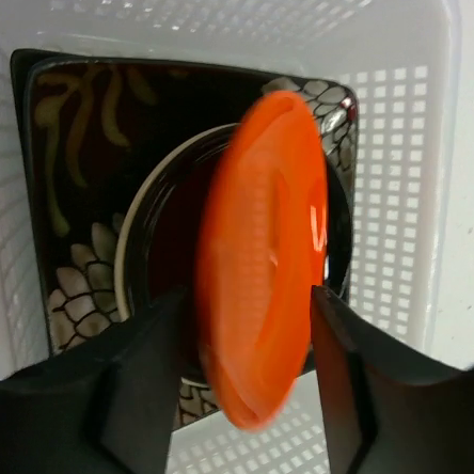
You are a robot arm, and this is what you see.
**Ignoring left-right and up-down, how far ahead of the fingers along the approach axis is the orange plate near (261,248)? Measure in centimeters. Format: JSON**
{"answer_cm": 2.0}

